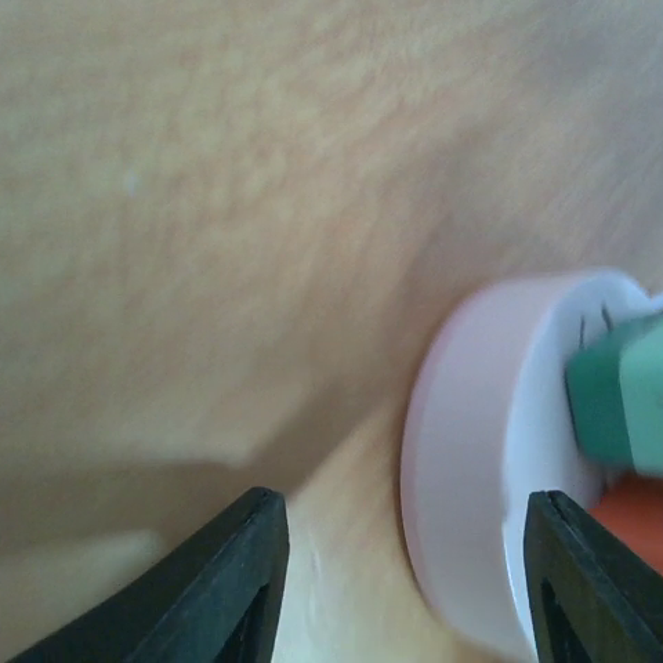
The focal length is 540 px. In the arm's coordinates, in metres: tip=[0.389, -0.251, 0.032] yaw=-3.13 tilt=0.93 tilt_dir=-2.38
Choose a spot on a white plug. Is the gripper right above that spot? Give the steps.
White plug: pixel (488, 428)
Going straight down, the gripper lands at: (335, 501)
Error right in the image: about 0.018 m
Error up in the image: about 0.016 m
Image right, in the arm's axes = (cos(yaw), sin(yaw)) = (cos(-3.13), sin(-3.13)) = (-1.000, -0.012)
Image up, in the arm's axes = (-sin(yaw), cos(yaw)) = (0.012, -1.000)
Move = error right * image right + error up * image up = 0.018 * (-1.000, -0.012) + 0.016 * (0.012, -1.000) = (-0.018, -0.016) m
Target = tip + move = (0.389, -0.251) + (-0.018, -0.016) = (0.371, -0.267) m
Length of the move = sqrt((-0.018)^2 + (-0.016)^2) = 0.024 m
Lined up (within 0.02 m)? 0.024 >= 0.02, so no
